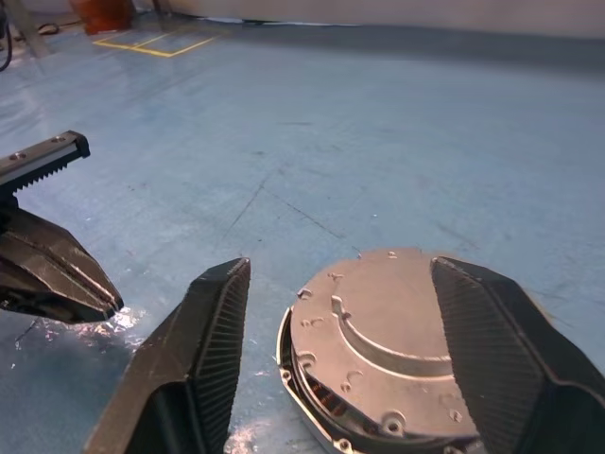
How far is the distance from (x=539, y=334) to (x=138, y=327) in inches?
7.80

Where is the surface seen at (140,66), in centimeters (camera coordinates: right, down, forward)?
(-27.3, -27.7, 63.1)

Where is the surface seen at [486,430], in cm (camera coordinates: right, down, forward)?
(3.7, 4.0, 7.3)

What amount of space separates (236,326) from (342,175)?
9.08 inches

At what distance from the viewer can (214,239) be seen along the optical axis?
0.849 ft

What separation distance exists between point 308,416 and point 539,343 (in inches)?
3.73

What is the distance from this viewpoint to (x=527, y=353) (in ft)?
0.212

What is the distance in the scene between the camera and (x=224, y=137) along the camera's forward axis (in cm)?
37.6

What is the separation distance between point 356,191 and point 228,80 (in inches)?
12.36

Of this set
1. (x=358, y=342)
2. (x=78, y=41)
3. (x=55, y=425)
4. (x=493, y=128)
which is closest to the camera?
(x=358, y=342)

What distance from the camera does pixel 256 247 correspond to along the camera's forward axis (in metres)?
0.247

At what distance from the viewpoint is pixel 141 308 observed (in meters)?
0.219

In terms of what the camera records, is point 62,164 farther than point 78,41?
No

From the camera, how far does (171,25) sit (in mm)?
862

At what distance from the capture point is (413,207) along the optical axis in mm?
261

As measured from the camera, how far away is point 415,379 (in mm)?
127

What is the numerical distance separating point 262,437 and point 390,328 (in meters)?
0.073

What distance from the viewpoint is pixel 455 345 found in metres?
0.089

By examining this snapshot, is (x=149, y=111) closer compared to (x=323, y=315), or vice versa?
(x=323, y=315)

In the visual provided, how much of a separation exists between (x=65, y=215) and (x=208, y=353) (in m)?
0.312

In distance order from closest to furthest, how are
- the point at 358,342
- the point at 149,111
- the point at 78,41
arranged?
1. the point at 358,342
2. the point at 149,111
3. the point at 78,41

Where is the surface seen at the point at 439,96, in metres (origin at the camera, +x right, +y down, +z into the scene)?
(0.146, -0.139, 0.388)

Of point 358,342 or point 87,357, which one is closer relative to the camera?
point 358,342
